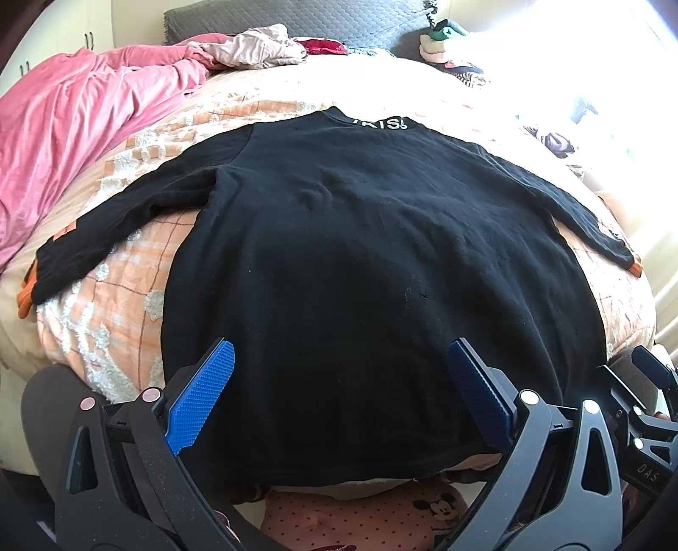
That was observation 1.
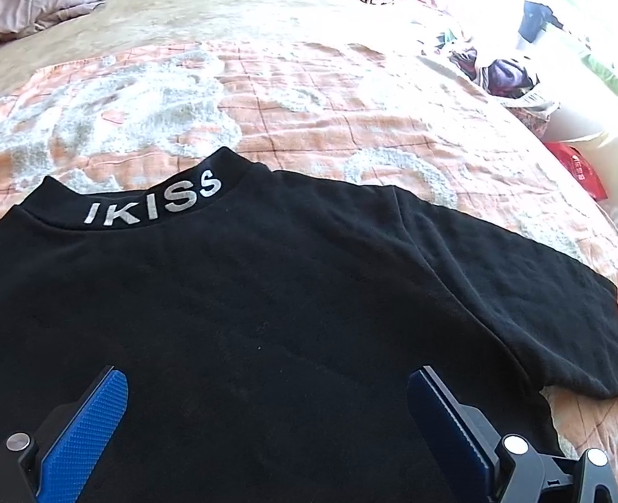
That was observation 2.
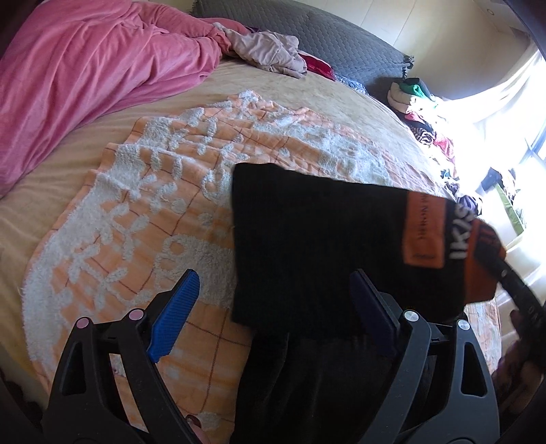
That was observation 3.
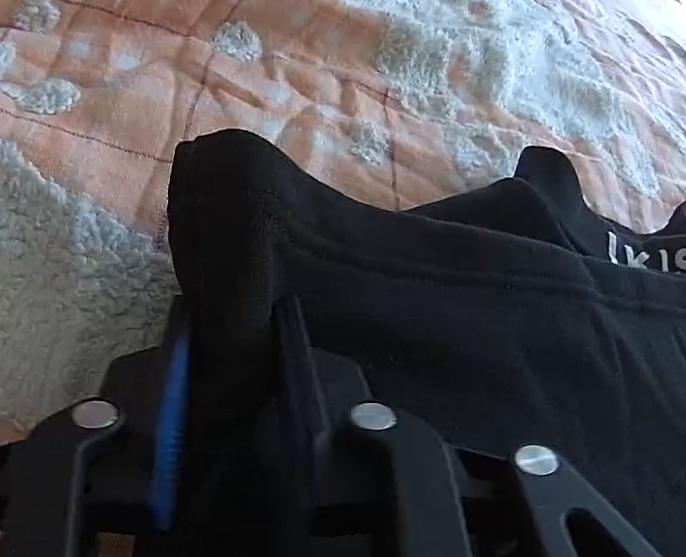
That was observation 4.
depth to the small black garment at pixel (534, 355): 14.1 cm
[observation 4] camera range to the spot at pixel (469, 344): 13.7 cm
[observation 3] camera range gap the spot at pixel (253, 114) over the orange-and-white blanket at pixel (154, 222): 20.4 cm
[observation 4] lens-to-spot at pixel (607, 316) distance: 15.5 cm
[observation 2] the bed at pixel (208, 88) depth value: 33.9 cm
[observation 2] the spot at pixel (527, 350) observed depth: 16.8 cm
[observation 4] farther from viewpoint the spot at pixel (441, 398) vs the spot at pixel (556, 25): the spot at pixel (556, 25)
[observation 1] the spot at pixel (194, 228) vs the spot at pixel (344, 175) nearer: the spot at pixel (194, 228)
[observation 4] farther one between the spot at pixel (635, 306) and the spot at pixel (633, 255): the spot at pixel (633, 255)
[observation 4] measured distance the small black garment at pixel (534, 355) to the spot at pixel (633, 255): 11.2 cm
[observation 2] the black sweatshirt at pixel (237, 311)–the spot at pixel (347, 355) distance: 6.2 cm
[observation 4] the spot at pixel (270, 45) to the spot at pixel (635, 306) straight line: 17.5 cm
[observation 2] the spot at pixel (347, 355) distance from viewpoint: 17.1 cm
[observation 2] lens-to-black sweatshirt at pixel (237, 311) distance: 17.3 cm
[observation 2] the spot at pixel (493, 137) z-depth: 39.5 cm
